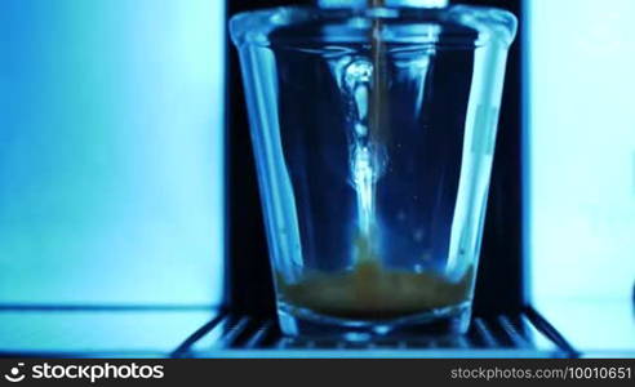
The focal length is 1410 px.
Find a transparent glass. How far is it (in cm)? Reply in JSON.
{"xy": [374, 159], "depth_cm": 35.4}
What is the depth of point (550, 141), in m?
0.41
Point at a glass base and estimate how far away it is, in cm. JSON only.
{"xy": [373, 328], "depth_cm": 34.2}
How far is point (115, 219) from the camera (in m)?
0.41
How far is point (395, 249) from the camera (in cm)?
35.1
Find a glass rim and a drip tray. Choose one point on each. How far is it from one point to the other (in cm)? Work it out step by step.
Glass rim: pixel (423, 14), depth ≈ 34.4 cm
Drip tray: pixel (460, 346), depth ≈ 33.5 cm
Offset across the image ≈ 8.0 cm
Depth offset = 34.4 - 33.5 = 0.9 cm
Straight-line distance = √(offset across the image² + depth offset²) = √(8.0² + 0.9²) = 8.1 cm
